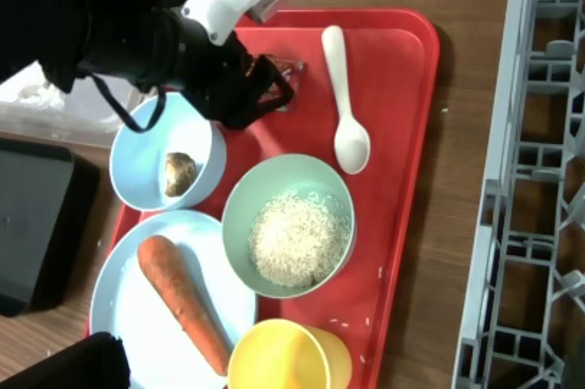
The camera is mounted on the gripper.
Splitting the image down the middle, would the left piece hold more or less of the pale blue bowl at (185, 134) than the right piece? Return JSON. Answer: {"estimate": "more"}
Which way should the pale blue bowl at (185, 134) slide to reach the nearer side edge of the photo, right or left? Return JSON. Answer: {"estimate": "left"}
